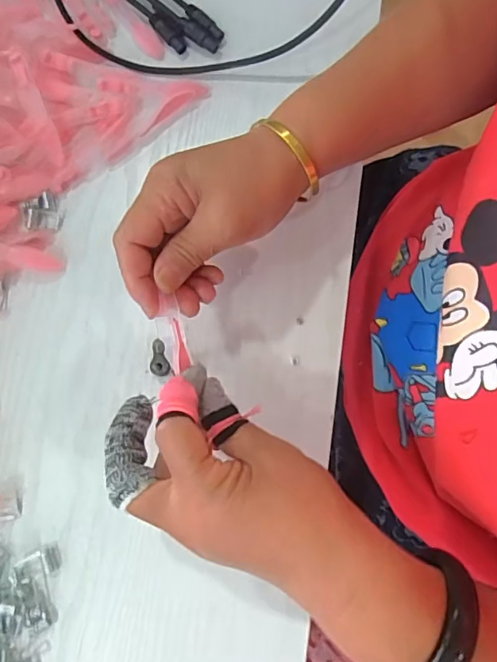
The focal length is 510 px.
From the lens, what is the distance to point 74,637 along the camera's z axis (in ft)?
1.031

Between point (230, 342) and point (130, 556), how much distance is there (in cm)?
14.3

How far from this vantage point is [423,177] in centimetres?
45.1

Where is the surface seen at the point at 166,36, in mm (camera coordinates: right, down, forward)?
(-60, -216, 360)

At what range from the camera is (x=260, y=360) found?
12.95 inches

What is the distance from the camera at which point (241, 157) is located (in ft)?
0.845

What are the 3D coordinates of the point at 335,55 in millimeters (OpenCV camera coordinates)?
(66, -210, 372)

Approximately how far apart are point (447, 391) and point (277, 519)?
11.5 cm

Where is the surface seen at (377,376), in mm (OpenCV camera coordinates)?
(98, 33, 389)

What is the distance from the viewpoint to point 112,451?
26.1cm

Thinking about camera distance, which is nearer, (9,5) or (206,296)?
(206,296)

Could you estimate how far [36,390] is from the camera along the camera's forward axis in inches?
12.88

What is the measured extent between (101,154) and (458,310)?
256 mm

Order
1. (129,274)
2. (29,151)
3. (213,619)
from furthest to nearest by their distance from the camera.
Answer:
1. (29,151)
2. (213,619)
3. (129,274)

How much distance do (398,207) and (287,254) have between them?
0.160m

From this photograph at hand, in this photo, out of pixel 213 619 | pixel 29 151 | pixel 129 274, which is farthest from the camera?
pixel 29 151

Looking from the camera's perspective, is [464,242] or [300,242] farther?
[300,242]

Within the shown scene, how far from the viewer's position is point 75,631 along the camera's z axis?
1.032ft

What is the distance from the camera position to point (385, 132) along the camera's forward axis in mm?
298

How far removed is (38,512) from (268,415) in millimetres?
153

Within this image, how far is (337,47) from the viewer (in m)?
0.370

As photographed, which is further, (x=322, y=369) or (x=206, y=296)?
(x=322, y=369)

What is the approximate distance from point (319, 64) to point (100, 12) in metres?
0.168
